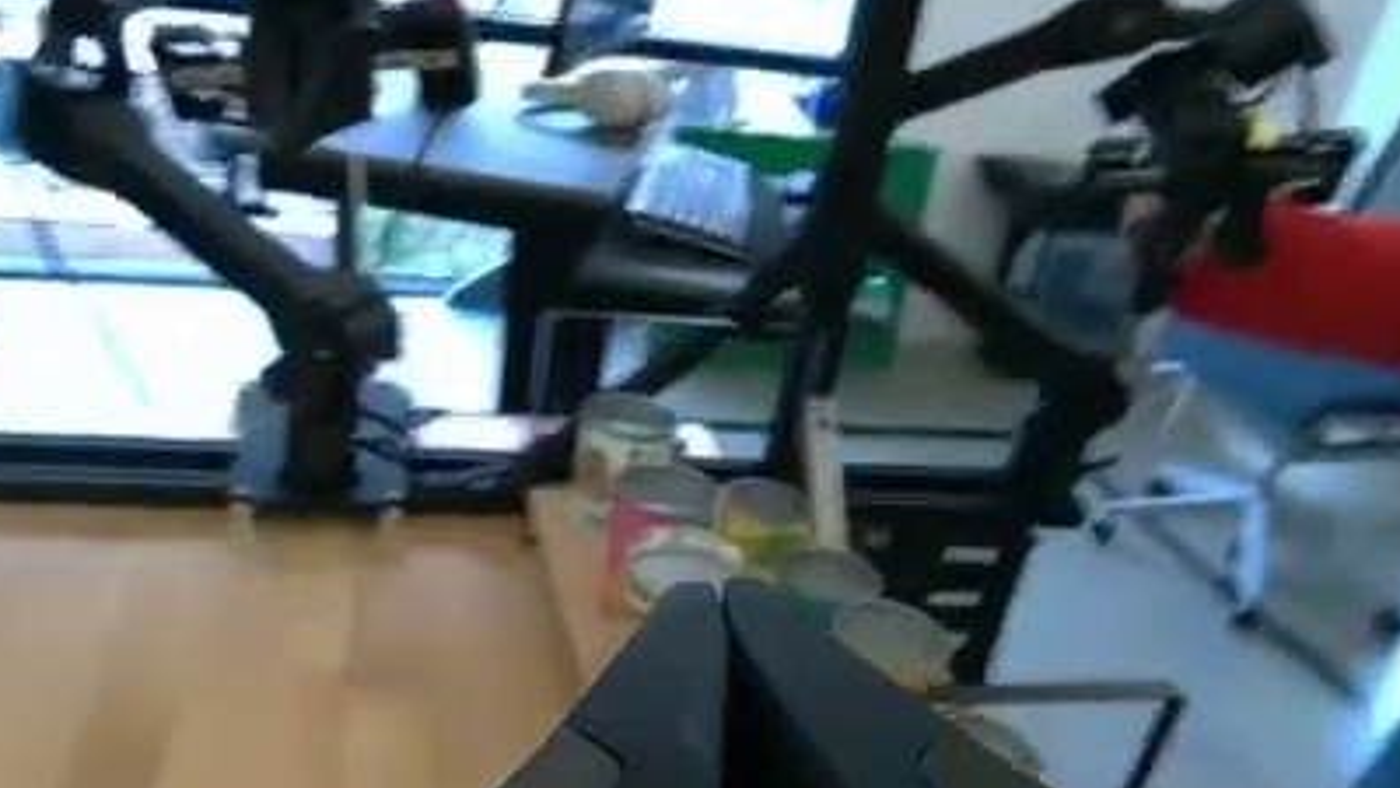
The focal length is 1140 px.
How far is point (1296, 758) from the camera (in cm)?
209.5
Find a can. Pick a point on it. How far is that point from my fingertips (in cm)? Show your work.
Where the fingertips would meet: pixel (705, 628), depth: about 11.0 cm
Can: pixel (628, 425), depth: about 75.2 cm
Ahead = object depth - fingertip depth = 75.2 - 11.0 = 64.2 cm
Right of the fingertips: about 0.8 cm
Down from the fingertips: about -2.2 cm
Straight-line distance = sqrt(ahead^2 + right^2 + down^2) = sqrt(64.2^2 + 0.8^2 + (-2.2)^2) = 64.2 cm
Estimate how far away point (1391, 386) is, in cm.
219.0
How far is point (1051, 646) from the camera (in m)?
2.318
